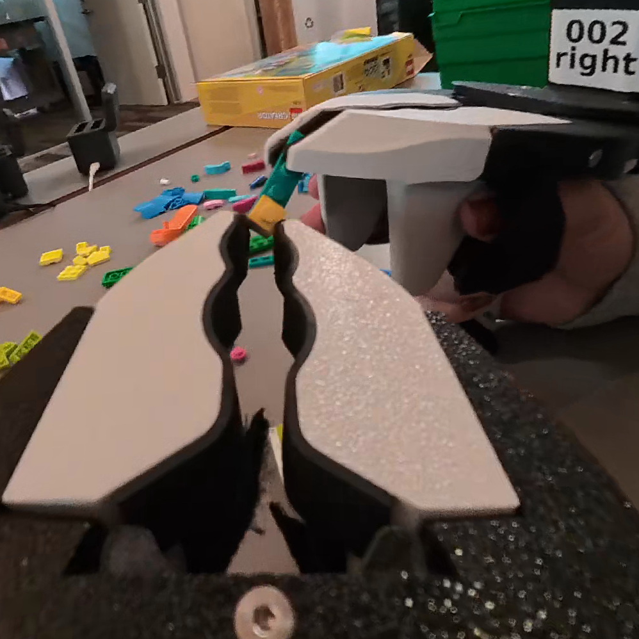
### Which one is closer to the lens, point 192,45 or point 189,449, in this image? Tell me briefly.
Pretty sure it's point 189,449.

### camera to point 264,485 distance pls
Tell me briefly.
Around 20.2 cm.

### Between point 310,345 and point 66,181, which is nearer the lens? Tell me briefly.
Should be point 310,345.

